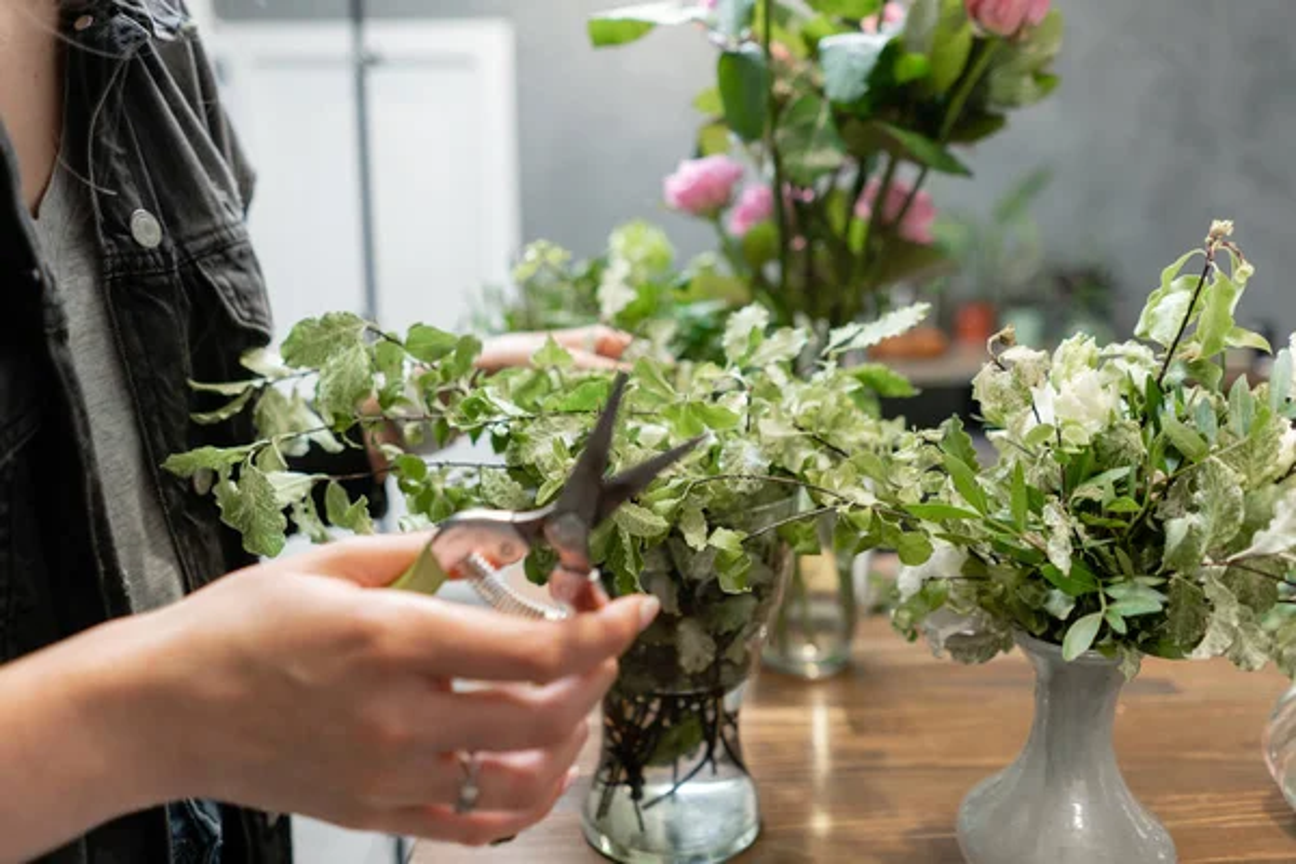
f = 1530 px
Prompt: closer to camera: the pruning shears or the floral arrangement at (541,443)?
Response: The pruning shears.

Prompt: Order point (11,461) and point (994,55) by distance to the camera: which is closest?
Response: Point (11,461).

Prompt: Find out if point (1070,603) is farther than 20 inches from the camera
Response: Yes.

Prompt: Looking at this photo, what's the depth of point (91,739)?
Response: 27.1 inches.

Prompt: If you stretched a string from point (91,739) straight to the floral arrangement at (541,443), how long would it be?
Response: 12.2 inches.

